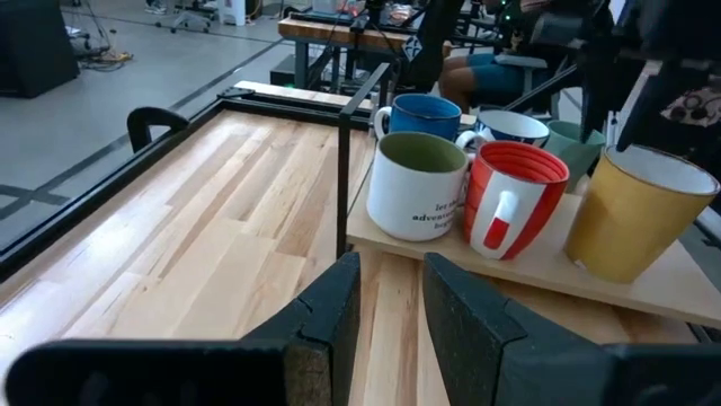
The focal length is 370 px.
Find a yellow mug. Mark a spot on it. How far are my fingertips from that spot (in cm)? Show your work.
Where the fingertips would meet: pixel (396, 270), depth ≈ 11.0 cm
Yellow mug: pixel (649, 192), depth ≈ 31.2 cm
Forward = object depth - fingertip depth = 31.2 - 11.0 = 20.2 cm
Right of the fingertips ≈ 23.8 cm
Down from the fingertips ≈ -3.1 cm
Distance = sqrt(forward^2 + right^2 + down^2) = sqrt(20.2^2 + 23.8^2 + (-3.1)^2) = 31.4 cm
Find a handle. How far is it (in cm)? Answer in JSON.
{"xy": [504, 214], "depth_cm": 32.0}
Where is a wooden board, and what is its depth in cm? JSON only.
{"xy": [671, 292], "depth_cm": 37.6}
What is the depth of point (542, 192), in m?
0.322
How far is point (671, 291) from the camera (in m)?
0.378
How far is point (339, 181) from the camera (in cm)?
36.1
